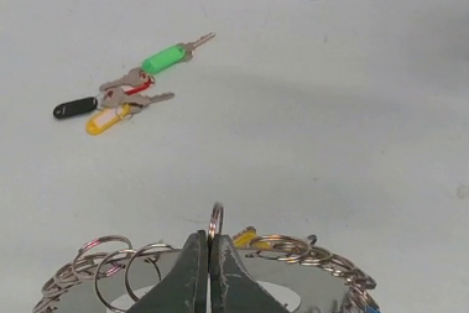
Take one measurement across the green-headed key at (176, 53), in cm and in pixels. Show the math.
True size ~ 7.5 cm
Endpoints: (143, 68), (207, 41)
Apparent size = sqrt((207 - 143)**2 + (68 - 41)**2) = 69 px
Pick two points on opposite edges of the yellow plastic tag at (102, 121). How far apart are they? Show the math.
True size ~ 4.8 cm
Endpoints: (87, 131), (127, 105)
Apparent size = sqrt((127 - 87)**2 + (131 - 105)**2) = 48 px
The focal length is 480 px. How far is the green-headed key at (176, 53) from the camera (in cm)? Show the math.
Depth = focal length * true size / apparent size = 480 * 7.5 / 69 = 52.2 cm
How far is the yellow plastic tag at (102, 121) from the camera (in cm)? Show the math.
Depth = focal length * true size / apparent size = 480 * 4.8 / 48 = 48.0 cm
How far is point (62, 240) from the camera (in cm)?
43.2
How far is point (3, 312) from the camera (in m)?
0.41
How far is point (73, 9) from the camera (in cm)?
58.0
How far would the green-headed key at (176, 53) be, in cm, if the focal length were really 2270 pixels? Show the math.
Depth = focal length * true size / apparent size = 2270 * 7.5 / 69 = 246.7 cm
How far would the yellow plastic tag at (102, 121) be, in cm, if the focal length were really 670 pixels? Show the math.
Depth = focal length * true size / apparent size = 670 * 4.8 / 48 = 67.0 cm
